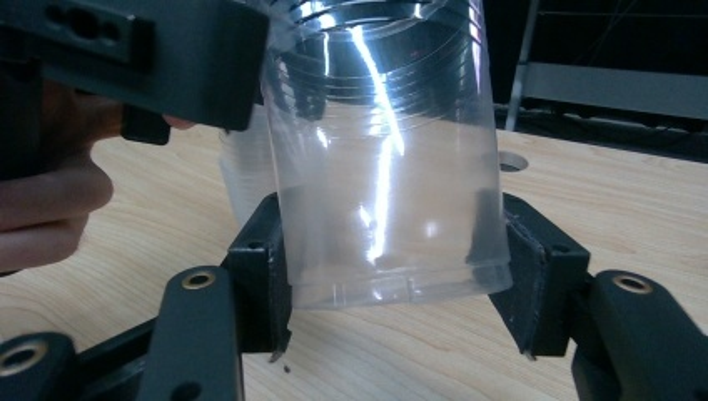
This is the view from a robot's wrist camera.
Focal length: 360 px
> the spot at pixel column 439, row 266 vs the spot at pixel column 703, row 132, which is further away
The spot at pixel column 703, row 132.
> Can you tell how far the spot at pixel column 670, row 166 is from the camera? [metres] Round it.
The camera is 0.39 meters from the spot at pixel column 670, row 166.
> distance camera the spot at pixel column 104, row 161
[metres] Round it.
Roughly 0.46 meters.
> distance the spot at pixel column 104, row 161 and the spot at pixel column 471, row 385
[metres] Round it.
Roughly 0.49 meters in a straight line.
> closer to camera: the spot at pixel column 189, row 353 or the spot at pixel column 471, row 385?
The spot at pixel column 189, row 353, I think.
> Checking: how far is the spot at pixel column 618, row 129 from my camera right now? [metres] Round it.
Approximately 1.77 meters.
